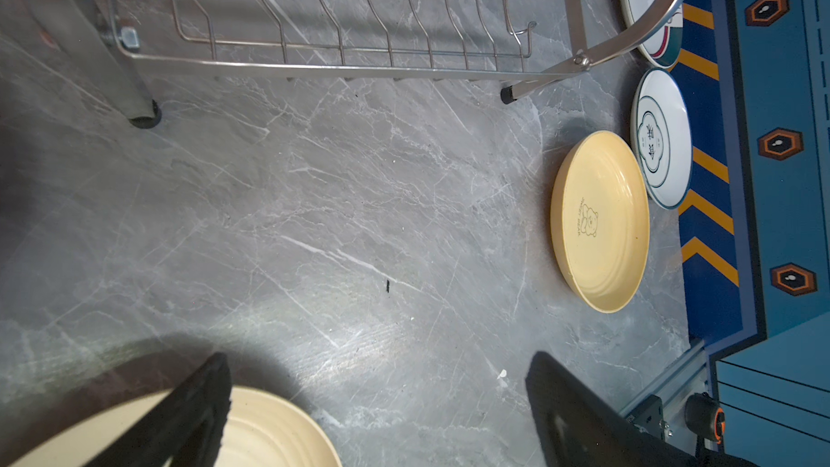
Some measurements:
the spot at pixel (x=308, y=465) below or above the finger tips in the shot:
below
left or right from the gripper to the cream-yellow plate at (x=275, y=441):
left
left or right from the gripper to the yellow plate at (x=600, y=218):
right
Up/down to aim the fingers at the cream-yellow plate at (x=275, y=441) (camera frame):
down
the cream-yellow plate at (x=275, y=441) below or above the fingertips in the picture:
below
